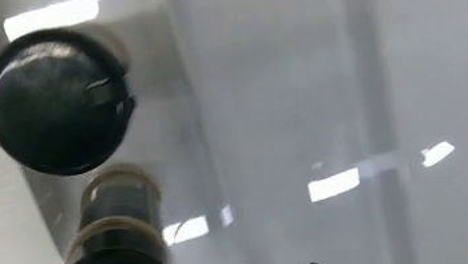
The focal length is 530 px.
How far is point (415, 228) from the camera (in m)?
0.28
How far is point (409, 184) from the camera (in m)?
0.27
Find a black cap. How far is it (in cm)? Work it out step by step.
Position in the image: (58, 105)
Edges: (33, 169), (80, 33)
Size in the image = sqrt((80 - 33)^2 + (169 - 33)^2) = 144 px
Real size ≈ 3.9 cm
Depth = focal length * real size / size in the image = 530 * 3.9 / 144 = 14.4 cm
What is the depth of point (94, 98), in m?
0.14
